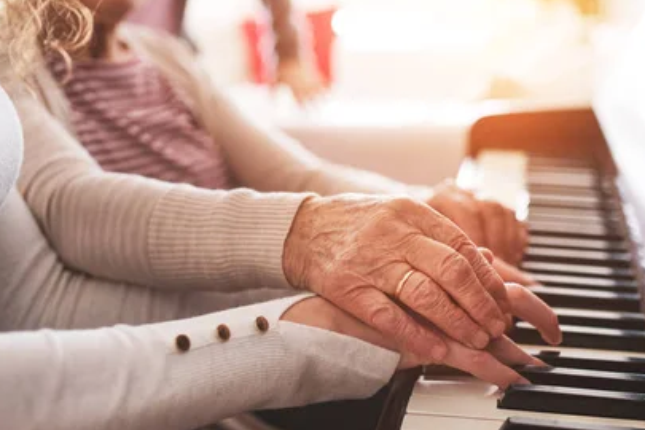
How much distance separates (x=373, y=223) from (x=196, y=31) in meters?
2.67

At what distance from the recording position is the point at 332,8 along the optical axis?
281cm

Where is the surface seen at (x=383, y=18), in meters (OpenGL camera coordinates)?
(0.24, 0.77, -3.37)

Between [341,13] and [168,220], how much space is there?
2.57 meters

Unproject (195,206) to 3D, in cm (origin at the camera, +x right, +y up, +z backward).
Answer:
(-13, 1, -89)

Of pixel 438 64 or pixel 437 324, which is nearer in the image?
pixel 437 324

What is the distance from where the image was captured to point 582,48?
2.16 meters

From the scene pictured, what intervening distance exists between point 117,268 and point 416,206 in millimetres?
388

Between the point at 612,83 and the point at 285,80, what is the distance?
0.92 metres

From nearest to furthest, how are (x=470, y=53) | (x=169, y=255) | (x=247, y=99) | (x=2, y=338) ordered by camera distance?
1. (x=2, y=338)
2. (x=169, y=255)
3. (x=247, y=99)
4. (x=470, y=53)

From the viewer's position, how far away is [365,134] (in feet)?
7.18

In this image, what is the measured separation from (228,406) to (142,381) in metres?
0.07

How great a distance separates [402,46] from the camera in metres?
3.18

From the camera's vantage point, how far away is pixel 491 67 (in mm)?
2505

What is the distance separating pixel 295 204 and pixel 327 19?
2.08 m

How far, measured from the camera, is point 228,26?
3.25m

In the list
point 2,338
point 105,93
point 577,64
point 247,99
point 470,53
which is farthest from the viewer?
point 470,53

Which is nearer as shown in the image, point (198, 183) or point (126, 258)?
point (126, 258)

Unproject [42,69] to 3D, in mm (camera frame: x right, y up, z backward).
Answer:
(-349, 181, -1087)

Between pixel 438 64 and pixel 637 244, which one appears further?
pixel 438 64

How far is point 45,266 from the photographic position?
0.95 metres

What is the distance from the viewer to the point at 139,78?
1253 mm

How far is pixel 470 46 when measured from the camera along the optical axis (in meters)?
3.10
